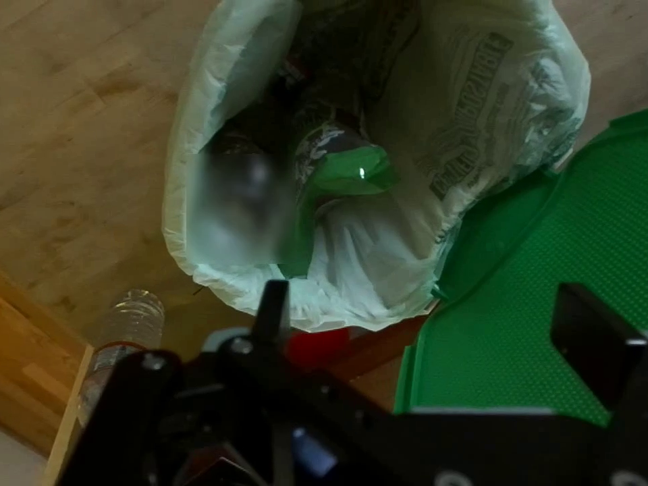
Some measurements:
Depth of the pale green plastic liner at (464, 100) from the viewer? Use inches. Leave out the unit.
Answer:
13.1
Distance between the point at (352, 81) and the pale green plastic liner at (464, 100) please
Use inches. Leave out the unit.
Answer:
5.4
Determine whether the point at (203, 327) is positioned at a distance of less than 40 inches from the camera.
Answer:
Yes
